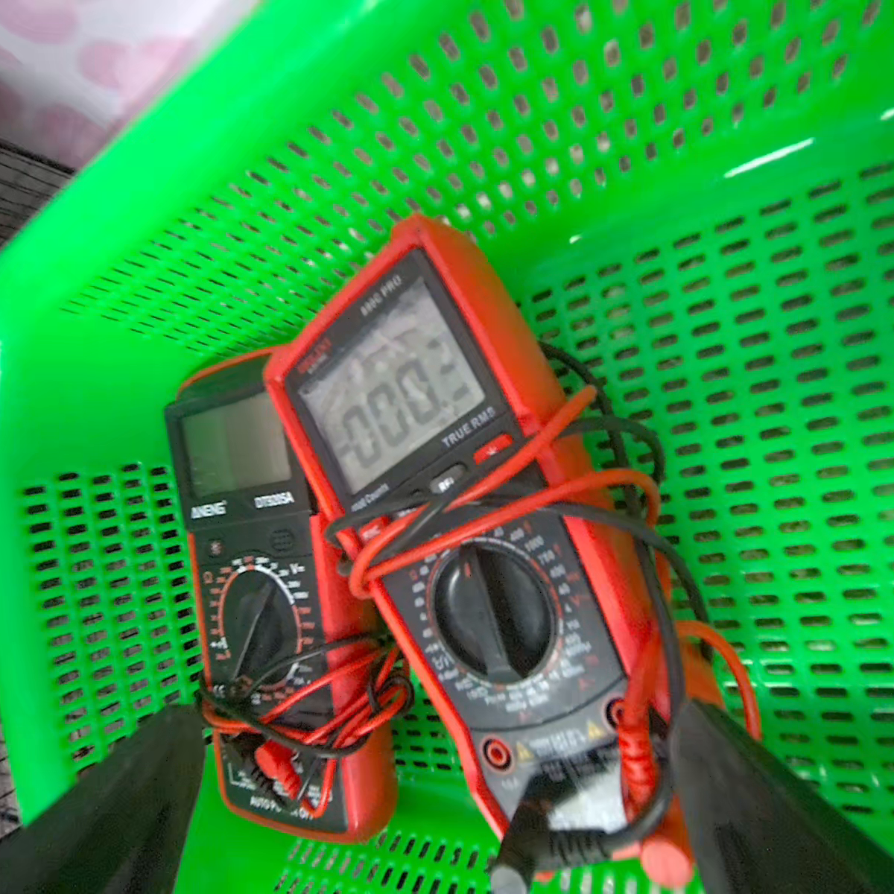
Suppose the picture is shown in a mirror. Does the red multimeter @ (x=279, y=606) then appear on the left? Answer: no
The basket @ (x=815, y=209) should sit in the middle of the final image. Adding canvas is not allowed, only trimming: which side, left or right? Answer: left
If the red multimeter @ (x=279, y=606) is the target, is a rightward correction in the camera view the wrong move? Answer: yes
